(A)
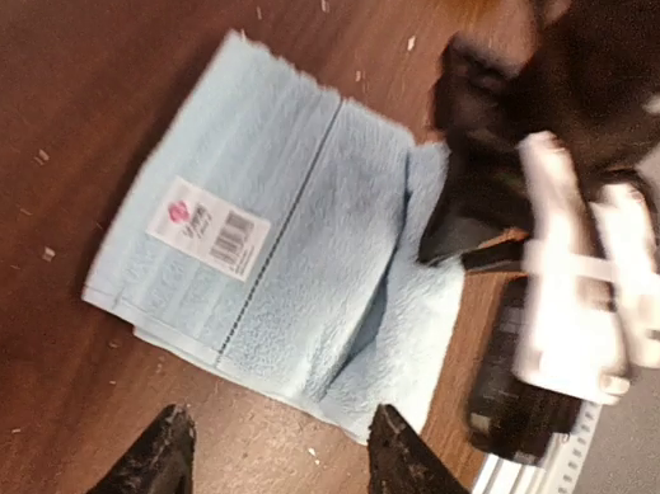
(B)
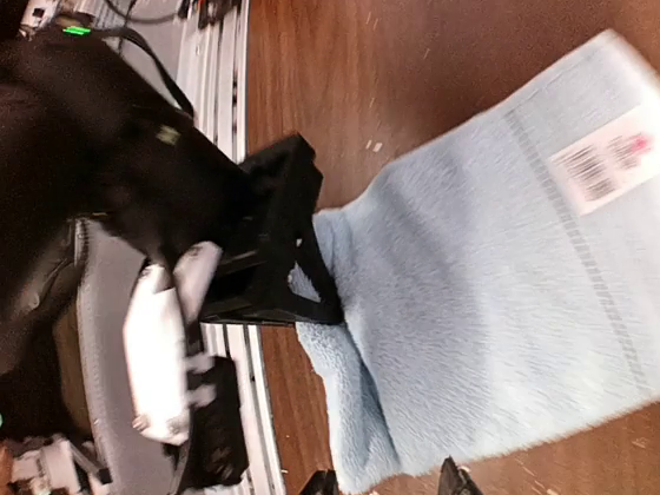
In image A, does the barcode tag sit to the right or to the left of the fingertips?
Left.

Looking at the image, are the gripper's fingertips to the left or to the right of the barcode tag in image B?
Left.

